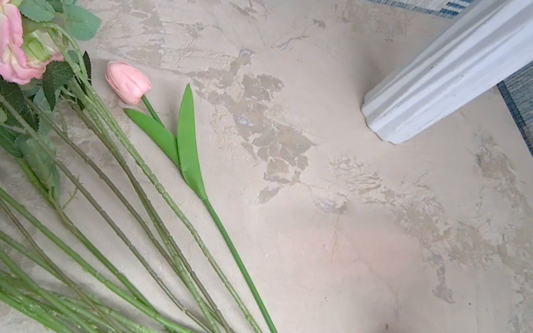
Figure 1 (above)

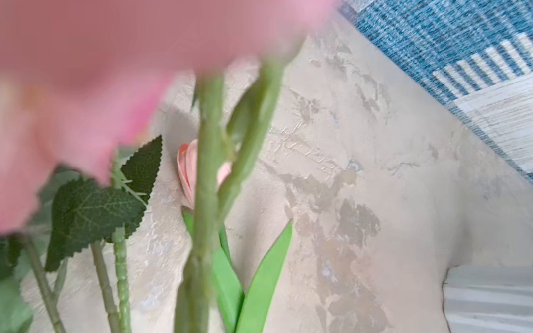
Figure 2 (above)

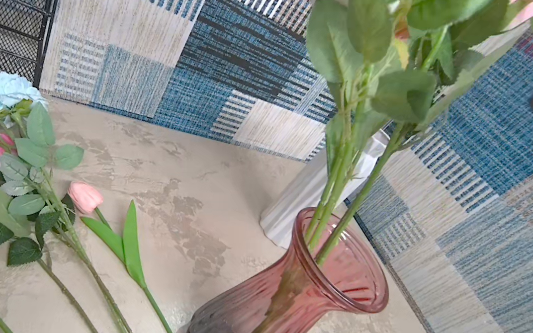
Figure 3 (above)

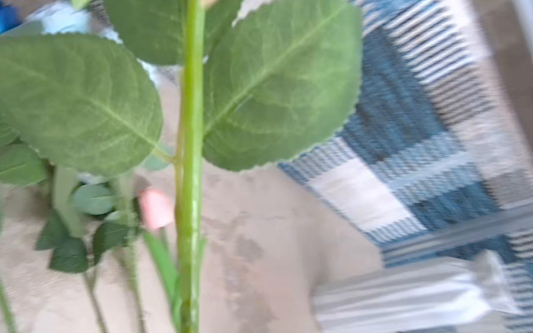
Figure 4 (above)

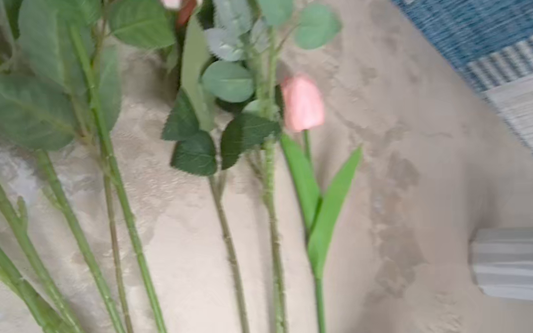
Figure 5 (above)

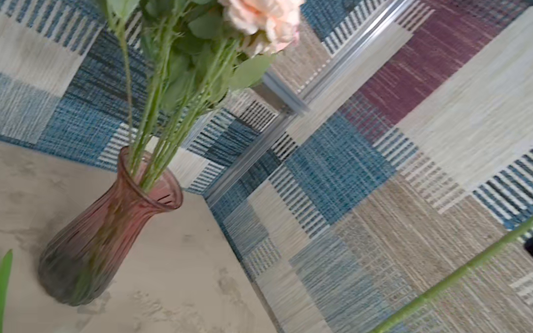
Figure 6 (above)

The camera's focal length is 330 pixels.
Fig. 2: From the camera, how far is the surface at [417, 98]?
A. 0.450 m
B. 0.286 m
A

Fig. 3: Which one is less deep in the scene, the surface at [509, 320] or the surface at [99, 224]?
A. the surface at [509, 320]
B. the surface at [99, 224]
B

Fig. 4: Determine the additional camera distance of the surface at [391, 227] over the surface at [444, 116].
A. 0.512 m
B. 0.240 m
B

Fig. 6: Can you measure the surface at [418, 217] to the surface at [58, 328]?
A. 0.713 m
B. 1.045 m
A

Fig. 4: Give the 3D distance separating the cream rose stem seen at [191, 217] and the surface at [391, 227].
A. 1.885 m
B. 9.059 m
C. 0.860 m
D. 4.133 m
C

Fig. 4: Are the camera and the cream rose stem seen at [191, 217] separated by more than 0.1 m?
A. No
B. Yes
A

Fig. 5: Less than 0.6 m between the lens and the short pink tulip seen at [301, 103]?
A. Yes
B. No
A

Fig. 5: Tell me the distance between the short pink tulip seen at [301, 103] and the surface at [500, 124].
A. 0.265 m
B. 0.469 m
B

